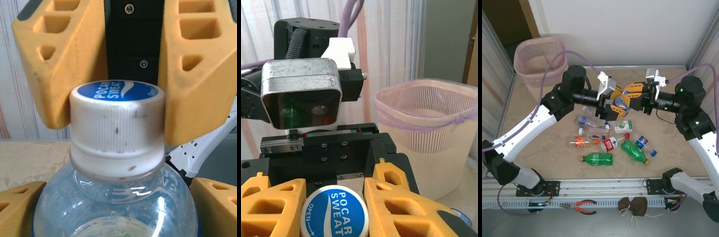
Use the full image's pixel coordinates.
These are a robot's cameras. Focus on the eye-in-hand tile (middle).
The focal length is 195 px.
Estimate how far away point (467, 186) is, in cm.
61.0
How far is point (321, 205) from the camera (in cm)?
8.4
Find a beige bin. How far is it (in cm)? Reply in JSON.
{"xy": [434, 128], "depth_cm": 43.6}
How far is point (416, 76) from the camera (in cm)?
87.2
